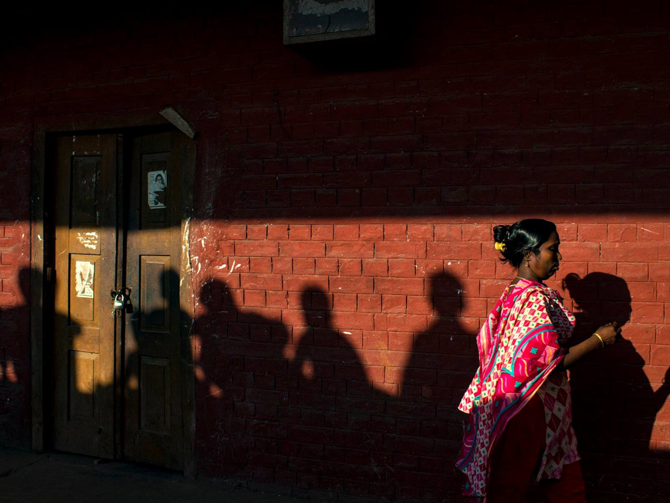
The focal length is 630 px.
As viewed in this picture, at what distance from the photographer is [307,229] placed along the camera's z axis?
3891 mm

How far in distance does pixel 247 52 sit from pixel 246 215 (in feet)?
3.43

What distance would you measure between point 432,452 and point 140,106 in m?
2.95

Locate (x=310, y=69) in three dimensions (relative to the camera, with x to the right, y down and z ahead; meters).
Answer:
(-0.15, -1.13, 3.91)

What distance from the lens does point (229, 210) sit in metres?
4.07

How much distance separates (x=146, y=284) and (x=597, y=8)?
332 cm

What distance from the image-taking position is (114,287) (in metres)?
4.53

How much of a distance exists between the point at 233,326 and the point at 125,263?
1.06 metres

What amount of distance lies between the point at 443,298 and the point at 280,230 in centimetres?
110

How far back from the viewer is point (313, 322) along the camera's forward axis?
3891 millimetres

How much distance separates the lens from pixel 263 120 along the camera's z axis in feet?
13.1

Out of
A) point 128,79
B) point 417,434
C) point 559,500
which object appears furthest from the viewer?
point 128,79

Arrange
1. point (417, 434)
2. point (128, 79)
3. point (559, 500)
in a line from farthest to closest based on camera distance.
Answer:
point (128, 79), point (417, 434), point (559, 500)

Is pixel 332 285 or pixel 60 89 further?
pixel 60 89

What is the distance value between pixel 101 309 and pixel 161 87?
165cm

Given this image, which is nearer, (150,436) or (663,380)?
(663,380)

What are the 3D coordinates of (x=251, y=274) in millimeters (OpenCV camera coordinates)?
(-536, 150, 4033)

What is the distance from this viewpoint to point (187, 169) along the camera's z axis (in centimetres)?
418

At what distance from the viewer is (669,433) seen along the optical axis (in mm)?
3294

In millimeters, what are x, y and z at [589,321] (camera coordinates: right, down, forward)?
(1356, 374, 3382)

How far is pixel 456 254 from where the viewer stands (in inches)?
142

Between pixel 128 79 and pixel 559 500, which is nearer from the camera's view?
pixel 559 500

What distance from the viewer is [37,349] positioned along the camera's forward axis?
4646 millimetres
